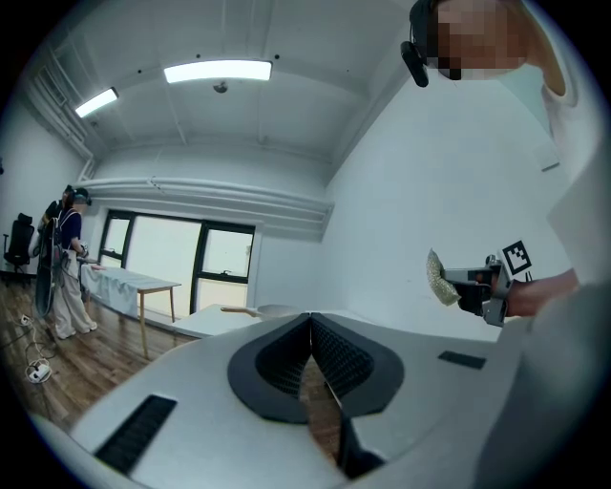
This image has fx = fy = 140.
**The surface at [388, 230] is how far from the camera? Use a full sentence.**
The surface at [388, 230] sits 0.96 m from the camera.

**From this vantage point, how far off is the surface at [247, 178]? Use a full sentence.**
The surface at [247, 178] lies at roughly 2.14 m from the camera.

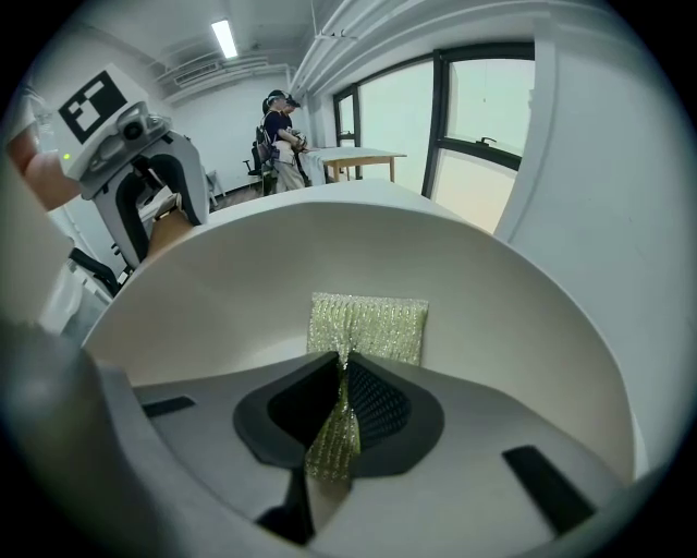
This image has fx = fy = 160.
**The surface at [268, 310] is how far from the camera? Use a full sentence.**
The surface at [268, 310] sits 0.13 m from the camera.

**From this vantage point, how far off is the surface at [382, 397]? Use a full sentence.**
The surface at [382, 397] lies at roughly 0.07 m from the camera.

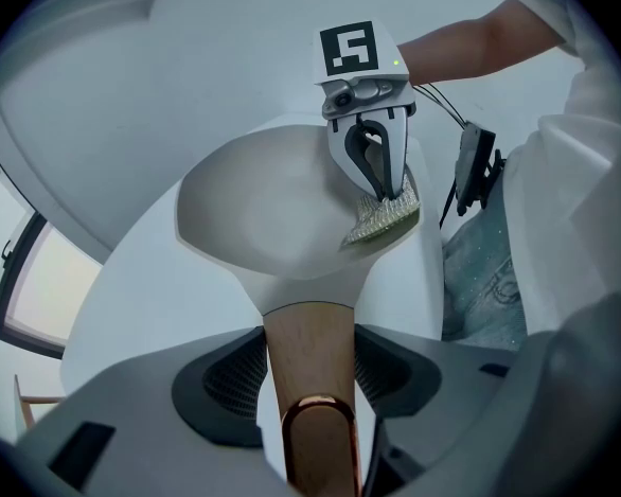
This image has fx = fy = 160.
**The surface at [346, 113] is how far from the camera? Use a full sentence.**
The surface at [346, 113] sits 0.14 m from the camera.

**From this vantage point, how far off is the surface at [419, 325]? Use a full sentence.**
The surface at [419, 325] lies at roughly 0.17 m from the camera.

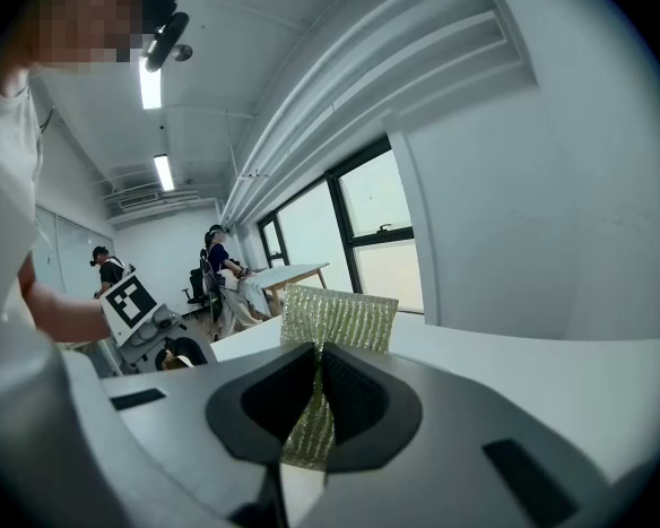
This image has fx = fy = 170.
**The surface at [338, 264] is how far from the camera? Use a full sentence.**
The surface at [338, 264] sits 2.32 m from the camera.

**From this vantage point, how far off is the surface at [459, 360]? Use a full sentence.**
The surface at [459, 360] lies at roughly 0.26 m from the camera.

